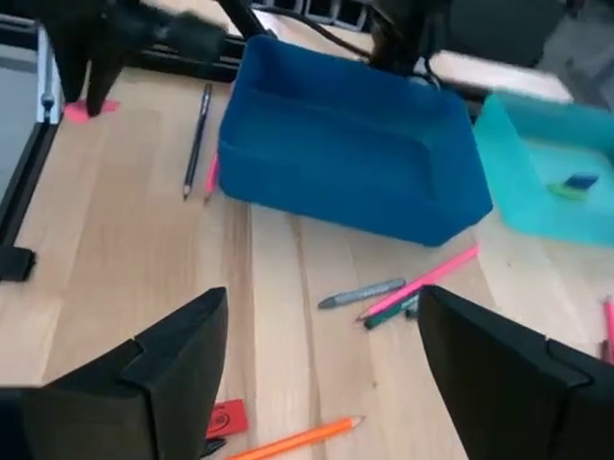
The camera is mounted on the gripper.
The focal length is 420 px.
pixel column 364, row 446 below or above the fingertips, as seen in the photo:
below
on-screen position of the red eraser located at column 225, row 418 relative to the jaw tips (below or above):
below
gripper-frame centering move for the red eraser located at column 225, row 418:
left: 4.9 cm and down: 15.5 cm
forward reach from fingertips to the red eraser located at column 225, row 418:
11.6 cm
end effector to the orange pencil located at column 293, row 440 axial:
11.5 cm
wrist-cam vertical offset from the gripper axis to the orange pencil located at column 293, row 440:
down: 17.2 cm
